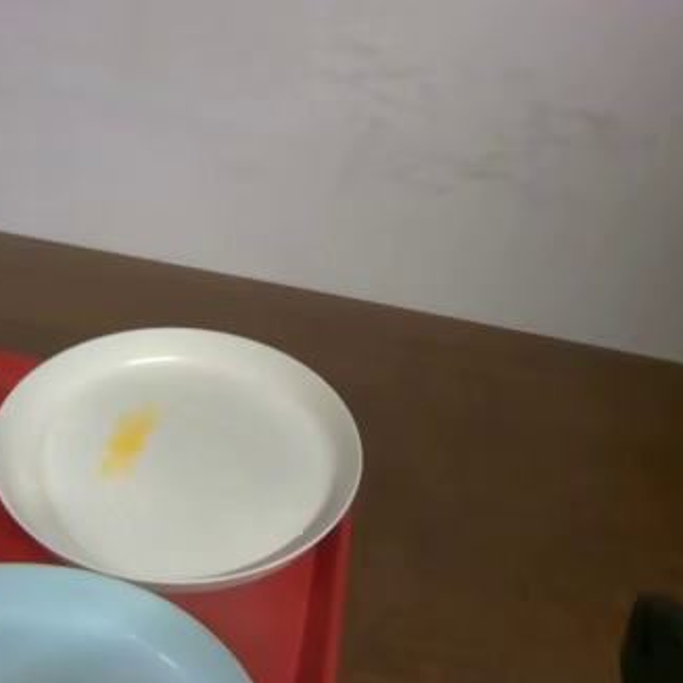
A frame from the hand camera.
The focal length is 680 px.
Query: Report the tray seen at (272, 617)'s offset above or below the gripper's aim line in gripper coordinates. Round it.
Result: 15 cm down
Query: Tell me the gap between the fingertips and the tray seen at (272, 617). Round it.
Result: 21 cm
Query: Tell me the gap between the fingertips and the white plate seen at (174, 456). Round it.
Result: 28 cm
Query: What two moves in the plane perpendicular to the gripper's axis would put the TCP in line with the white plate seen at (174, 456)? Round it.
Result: 7 cm left and 12 cm down
